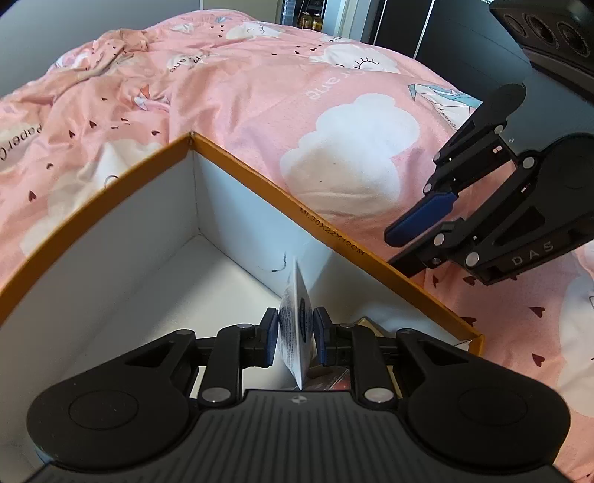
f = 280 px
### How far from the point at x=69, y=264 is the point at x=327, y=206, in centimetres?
approx. 20.8 cm

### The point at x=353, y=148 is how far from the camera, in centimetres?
approx. 23.6 cm

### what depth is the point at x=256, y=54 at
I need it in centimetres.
approx. 53.3 cm

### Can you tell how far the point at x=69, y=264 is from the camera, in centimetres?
approx. 11.6 cm

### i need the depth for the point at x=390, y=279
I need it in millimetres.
approx. 141 mm

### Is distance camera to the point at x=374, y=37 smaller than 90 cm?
no

